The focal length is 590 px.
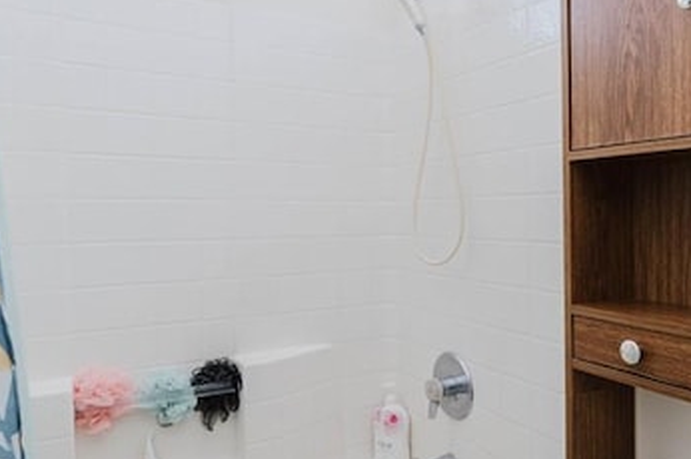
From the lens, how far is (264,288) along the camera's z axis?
1.88 metres

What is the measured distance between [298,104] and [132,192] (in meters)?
0.56

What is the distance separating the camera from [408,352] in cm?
198

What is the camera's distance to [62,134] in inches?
65.7

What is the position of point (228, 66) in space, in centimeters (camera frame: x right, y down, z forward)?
(-34, -49, 184)

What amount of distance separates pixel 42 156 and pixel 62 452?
0.75 meters

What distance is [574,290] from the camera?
103 centimetres

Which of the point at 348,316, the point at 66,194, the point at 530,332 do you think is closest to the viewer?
the point at 530,332

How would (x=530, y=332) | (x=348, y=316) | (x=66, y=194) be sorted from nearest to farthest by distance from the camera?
(x=530, y=332), (x=66, y=194), (x=348, y=316)

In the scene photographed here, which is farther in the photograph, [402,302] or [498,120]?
[402,302]

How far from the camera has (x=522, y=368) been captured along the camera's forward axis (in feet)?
4.64

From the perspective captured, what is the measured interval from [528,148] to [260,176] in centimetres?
85

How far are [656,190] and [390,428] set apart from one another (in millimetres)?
1204

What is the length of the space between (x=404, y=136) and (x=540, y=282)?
2.65 ft

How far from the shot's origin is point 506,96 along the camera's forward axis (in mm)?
1472

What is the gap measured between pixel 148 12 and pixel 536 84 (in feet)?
3.61

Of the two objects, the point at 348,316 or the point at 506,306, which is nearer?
the point at 506,306

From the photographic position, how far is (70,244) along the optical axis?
168cm

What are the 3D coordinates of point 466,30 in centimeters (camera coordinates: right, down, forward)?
(35, -56, 164)

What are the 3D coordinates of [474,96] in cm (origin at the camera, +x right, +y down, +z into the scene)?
(36, -37, 160)

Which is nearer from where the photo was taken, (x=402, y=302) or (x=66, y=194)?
(x=66, y=194)

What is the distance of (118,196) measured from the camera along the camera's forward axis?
1.73m

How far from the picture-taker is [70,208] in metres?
1.68
